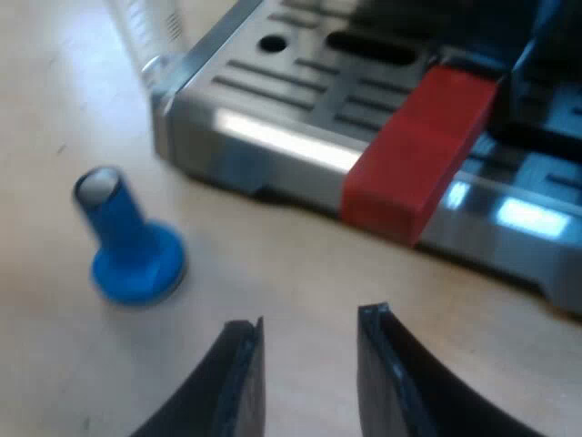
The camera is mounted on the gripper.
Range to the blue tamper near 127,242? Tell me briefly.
28.4cm from the camera.
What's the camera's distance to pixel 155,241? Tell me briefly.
It's roughly 30.0cm from the lens.
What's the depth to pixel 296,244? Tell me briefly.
32.0cm from the camera.
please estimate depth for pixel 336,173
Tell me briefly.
The depth is 28.4cm.
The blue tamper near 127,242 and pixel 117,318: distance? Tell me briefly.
About 4.8cm apart.
